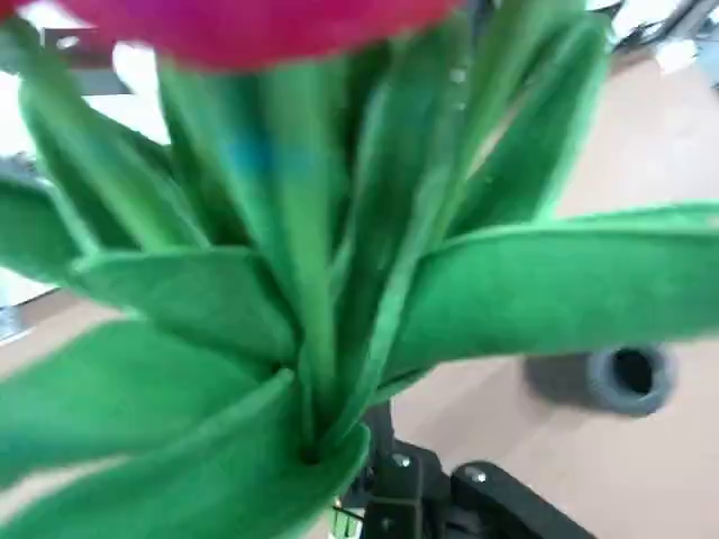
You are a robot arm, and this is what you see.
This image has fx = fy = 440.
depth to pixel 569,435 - 23.6 inches
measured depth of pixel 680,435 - 23.6 inches
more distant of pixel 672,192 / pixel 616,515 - pixel 672,192
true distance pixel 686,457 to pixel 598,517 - 5.9 inches
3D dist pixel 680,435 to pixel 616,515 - 5.7 inches
